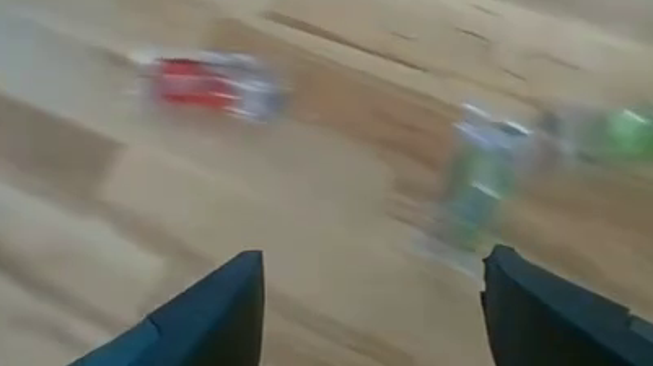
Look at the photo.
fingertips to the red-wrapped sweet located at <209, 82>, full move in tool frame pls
Looks like 7.3 cm left, 0.8 cm up and 17.7 cm forward.
